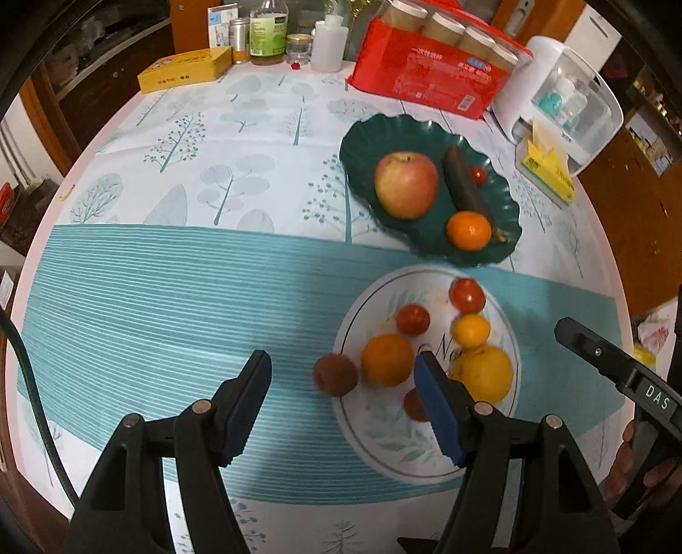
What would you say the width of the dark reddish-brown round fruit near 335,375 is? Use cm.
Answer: Roughly 3.1 cm.
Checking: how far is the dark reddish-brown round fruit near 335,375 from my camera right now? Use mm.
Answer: Estimated at 169 mm.
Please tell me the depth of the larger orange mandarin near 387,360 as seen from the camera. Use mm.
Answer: 175 mm.
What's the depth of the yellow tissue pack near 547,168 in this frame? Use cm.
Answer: 32.4 cm.
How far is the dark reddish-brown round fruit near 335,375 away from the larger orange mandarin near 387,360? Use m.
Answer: ~0.037 m
